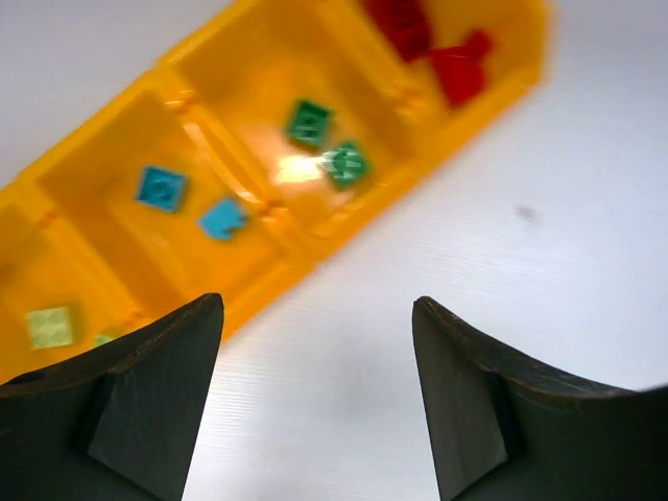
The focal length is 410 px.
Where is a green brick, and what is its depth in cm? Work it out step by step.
Pixel: (49, 326)
Endpoints: (30, 331), (71, 325)
Apparent size = sqrt((71 - 30)^2 + (331 - 325)^2) = 41 px
True size: about 3.3 cm
Distance from the camera = focal length * true size / apparent size = 410 * 3.3 / 41 = 33.0 cm
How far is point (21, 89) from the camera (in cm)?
34.0
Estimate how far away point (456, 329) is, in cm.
10.7
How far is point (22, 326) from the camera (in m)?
0.343
